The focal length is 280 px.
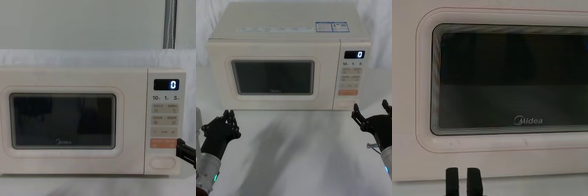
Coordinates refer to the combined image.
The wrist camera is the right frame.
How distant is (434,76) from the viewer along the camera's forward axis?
10.82 inches

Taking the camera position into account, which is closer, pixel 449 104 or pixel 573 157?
pixel 449 104

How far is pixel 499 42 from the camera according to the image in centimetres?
27.9

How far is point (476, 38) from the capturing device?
0.270 m

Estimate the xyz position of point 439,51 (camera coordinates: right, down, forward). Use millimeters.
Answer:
(-48, -46, 265)

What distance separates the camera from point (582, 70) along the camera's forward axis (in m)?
0.321

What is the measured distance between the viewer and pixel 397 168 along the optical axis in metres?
0.307

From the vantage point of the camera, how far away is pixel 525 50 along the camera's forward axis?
11.48 inches

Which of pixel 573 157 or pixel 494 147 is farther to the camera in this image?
pixel 573 157

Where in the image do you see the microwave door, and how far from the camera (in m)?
(528, 85), 0.313 m

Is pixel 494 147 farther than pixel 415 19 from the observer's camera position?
Yes

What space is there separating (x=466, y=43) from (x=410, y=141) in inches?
4.78

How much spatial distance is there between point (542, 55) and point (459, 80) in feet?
0.297

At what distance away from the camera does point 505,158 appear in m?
0.339

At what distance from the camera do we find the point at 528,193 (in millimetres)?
348

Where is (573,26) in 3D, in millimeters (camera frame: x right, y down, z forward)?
(82, -73, 291)

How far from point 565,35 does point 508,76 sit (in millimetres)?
70

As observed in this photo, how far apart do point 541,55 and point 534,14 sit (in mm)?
46
